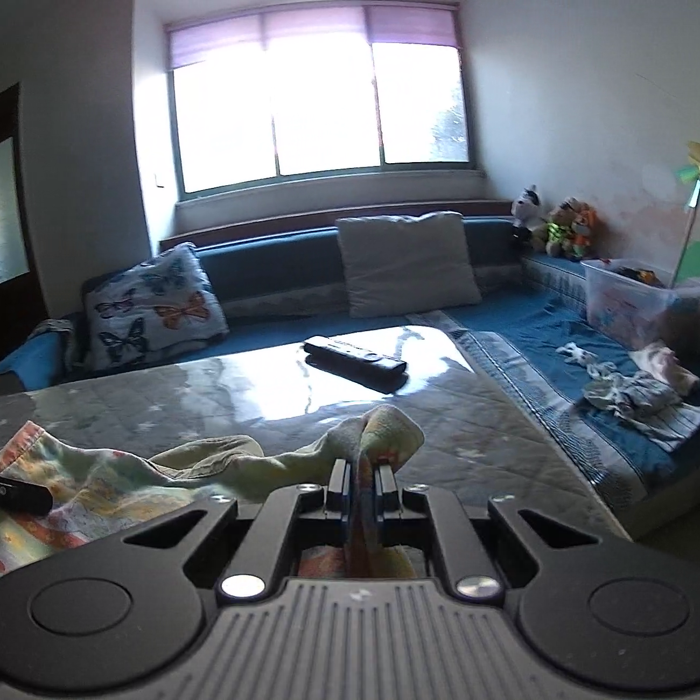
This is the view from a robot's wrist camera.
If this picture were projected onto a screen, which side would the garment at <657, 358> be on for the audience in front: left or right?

right

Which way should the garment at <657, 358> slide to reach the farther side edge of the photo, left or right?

left

